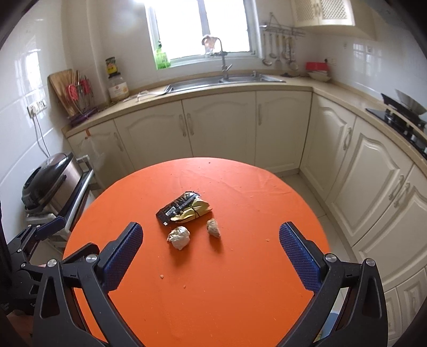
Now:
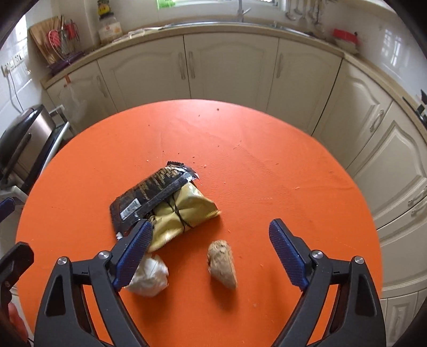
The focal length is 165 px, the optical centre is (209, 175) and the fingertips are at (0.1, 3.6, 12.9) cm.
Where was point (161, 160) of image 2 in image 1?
[181, 191]
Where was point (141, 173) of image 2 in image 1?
[173, 197]
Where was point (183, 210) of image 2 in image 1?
[195, 207]
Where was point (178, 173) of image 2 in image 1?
[192, 194]
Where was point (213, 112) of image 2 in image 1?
[206, 164]
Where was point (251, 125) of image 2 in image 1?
[228, 169]
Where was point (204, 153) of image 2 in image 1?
[203, 186]
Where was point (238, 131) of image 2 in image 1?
[220, 173]
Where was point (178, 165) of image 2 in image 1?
[191, 192]
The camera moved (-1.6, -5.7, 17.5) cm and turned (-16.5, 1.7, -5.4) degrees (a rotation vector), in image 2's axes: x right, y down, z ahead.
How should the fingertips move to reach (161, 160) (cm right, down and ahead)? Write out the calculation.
In image 1: (181, 191)
Lens distortion: too large to triangulate
Depth by eye ≈ 18.1 cm
Right of the camera = (x − centre x) × depth / focal length = (161 − 209) × 18.1 / 165 = -5.3 cm
Down from the camera = (y − centre y) × depth / focal length = (160 − 175) × 18.1 / 165 = -1.6 cm
From the fingertips = (right, down, depth) − fingertips = (-5.3, -1.6, 18.1) − (0.1, 3.6, 12.9) = (-5.4, -5.2, 5.2) cm
Between the fingers? no
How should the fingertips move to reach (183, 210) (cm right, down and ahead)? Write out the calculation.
In image 1: (195, 207)
Lens distortion: small
With the camera's turn undone = (195, 207) rotated by (16.5, -1.7, 5.4) degrees = (190, 157)
Shift in y = 157 − 210 = -53 px
Pixels from centre = 157 − 175 = -18 px
Depth = (focal length × move down − pixels from centre × move ahead) / shift = (165 × (-5.7) − (-18) × 17.5) / (-53) = (-940.5 − (-315)) / (-53) = -625.5 / (-53) = 11.8 cm
Right of the camera = (x − centre x) × depth / focal length = (183 − 209) × 11.8 / 165 = -1.9 cm
Down from the camera = (y − centre y) × depth / focal length = (210 − 175) × 11.8 / 165 = 2.5 cm
From the fingertips = (right, down, depth) − fingertips = (-1.9, 2.5, 11.8) − (0.1, 3.6, 12.9) = (-2.0, -1.1, -1.1) cm
Between the fingers? maybe
